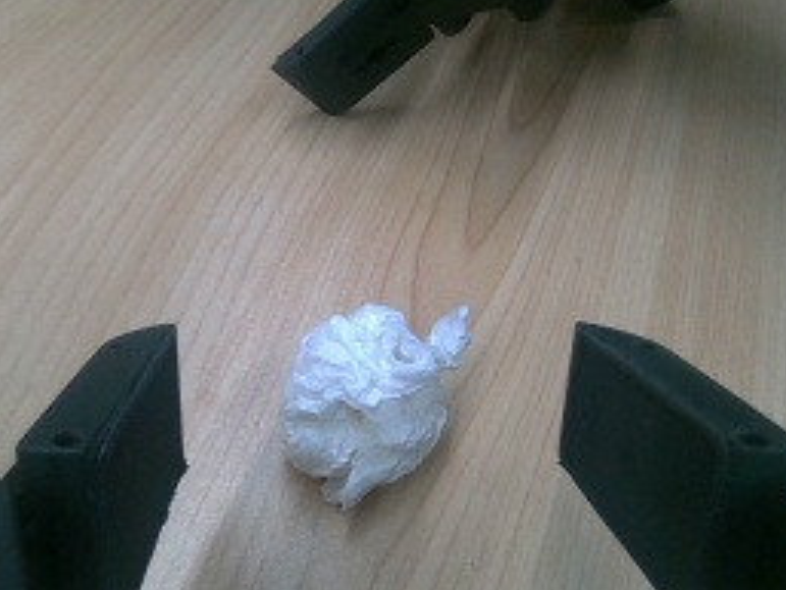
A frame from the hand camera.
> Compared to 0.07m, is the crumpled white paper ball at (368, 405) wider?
nope
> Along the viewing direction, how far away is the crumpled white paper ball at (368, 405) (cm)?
11.6cm
